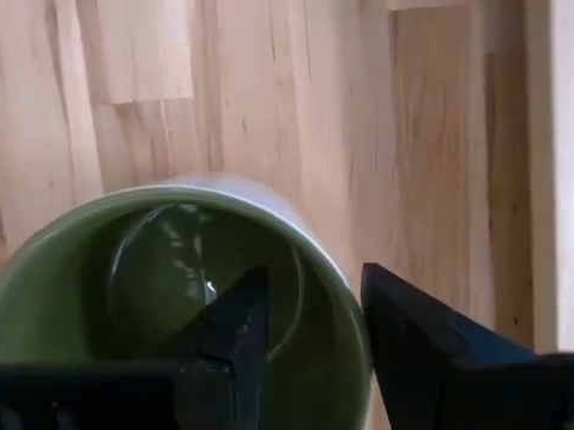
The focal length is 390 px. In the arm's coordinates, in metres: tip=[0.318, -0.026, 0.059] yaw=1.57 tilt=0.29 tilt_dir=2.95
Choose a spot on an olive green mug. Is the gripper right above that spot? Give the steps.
Olive green mug: at (42, 320)
Going straight down, the gripper lands at: (318, 280)
Error right in the image ≈ -0.077 m
Error up in the image ≈ -0.011 m
Image right, in the arm's axes = (cos(yaw), sin(yaw)) = (cos(1.57), sin(1.57)) = (0.001, 1.000)
Image up, in the arm's axes = (-sin(yaw), cos(yaw)) = (-1.000, 0.001)
Move = error right × image right + error up × image up = -0.077 × (0.001, 1.000) + (-0.011) × (-1.000, 0.001) = (0.011, -0.077) m
Goal = tip + move = (0.318, -0.026) + (0.011, -0.077) = (0.329, -0.103) m
Distance to move = √(0.011² + (-0.077)²) = 0.078 m
Lined up (within 0.02 m)? 0.078 ≥ 0.02, so no
